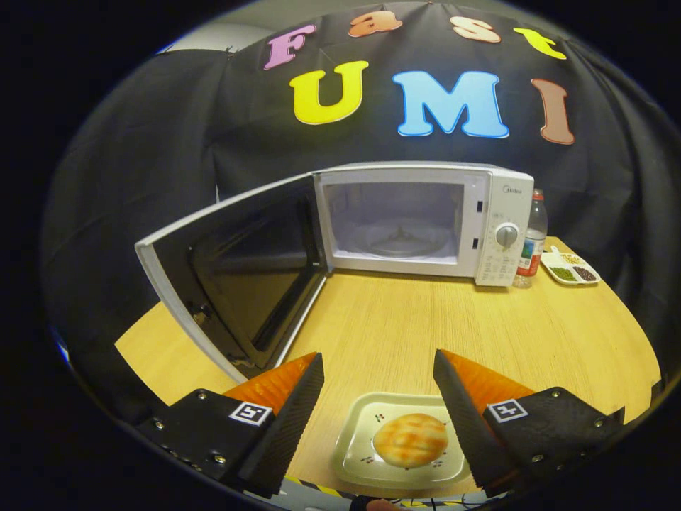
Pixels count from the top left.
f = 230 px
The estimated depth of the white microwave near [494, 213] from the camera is thirty centimetres.
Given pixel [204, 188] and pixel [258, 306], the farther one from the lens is pixel [204, 188].
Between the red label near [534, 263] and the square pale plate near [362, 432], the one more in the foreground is the square pale plate.
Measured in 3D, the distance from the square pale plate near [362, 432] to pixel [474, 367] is eighteen centimetres.
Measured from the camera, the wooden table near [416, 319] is thirty-five centimetres away.
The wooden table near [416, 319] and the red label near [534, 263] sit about twenty-six centimetres from each other.
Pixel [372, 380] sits twenty-six centimetres from the camera.
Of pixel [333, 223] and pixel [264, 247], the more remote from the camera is pixel [333, 223].
